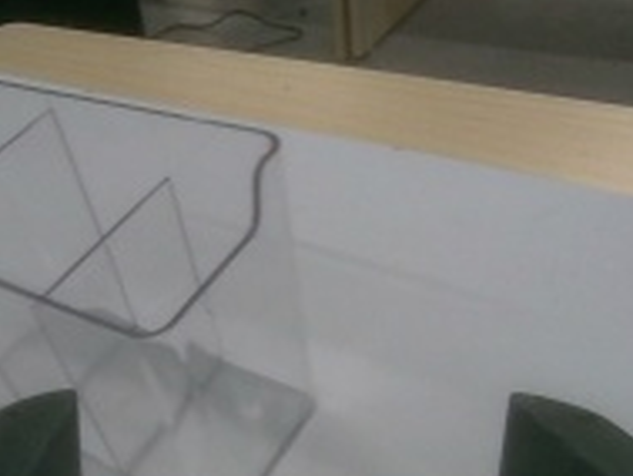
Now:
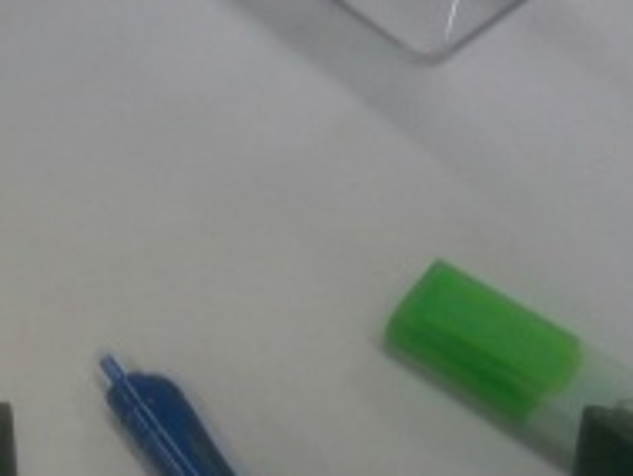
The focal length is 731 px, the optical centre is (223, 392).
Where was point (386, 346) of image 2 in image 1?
out of view
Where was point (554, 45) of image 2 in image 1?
[337, 467]
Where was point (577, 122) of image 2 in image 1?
out of view
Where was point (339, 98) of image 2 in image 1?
out of view
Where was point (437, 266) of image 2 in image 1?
out of view
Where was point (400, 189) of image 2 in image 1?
out of view
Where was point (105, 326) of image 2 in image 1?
out of view
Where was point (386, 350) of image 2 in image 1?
out of view
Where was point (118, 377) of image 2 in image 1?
out of view
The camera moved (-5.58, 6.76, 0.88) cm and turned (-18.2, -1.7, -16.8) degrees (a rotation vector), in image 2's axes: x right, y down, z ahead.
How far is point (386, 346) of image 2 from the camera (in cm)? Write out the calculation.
Match in image 1: out of view, so can't triangulate
Estimated depth ≈ 18.4 cm
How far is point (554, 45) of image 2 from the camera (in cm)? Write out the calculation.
Match in image 1: (337, 467)
Lens distortion: small
With the camera's turn undone = (337, 467) rotated by (18.2, 1.7, 16.8) degrees = (368, 269)
Parallax in y = 269 − 45 = 224 px
Pixels from centre = 269 − 392 = -123 px
Depth = (focal length × move down − pixels from centre × move ahead) / parallax = (731 × 6.76 − (-123) × 0.88) / 224 = (4941.56 − (-108.24)) / 224 = 5049.8 / 224 = 22.5 cm
